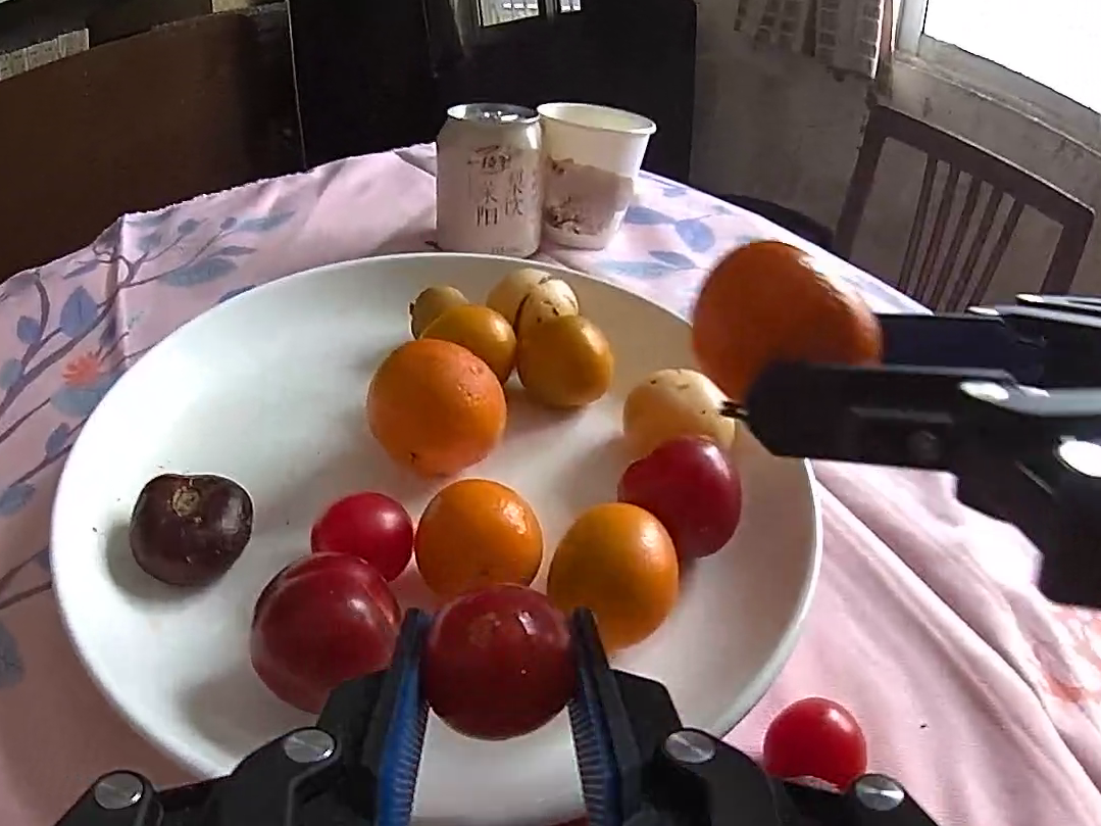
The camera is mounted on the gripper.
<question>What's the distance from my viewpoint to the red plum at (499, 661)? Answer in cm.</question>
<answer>Close to 10.5 cm.</answer>
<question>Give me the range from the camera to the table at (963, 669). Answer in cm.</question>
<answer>I'd say 17.3 cm.</answer>
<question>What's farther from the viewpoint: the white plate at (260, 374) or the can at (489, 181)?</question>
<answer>The can.</answer>
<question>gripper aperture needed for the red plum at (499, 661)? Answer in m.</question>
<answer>Around 0.025 m, I'd say.</answer>
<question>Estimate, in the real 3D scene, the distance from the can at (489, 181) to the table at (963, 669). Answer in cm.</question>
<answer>Estimated: 32.8 cm.</answer>
